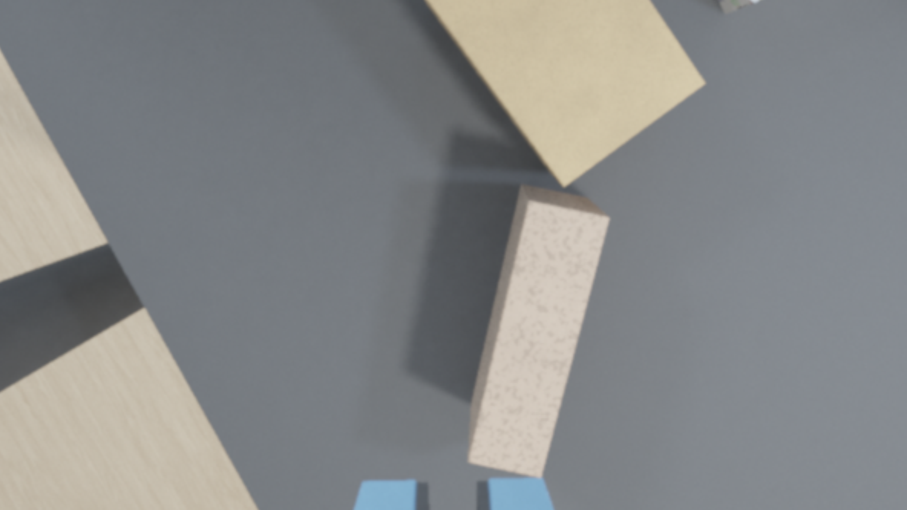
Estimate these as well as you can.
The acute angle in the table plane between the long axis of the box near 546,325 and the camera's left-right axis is 78°.
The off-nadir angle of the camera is 13°.
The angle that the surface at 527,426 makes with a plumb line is 90°.
